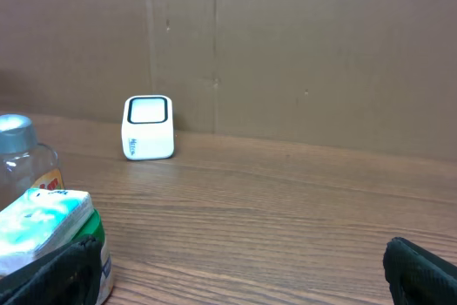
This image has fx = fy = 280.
Tell me the width of the white barcode scanner in the real world.

approximately 8.8 cm

How far is the white barcode scanner from me, looking through this camera?

approximately 50.8 cm

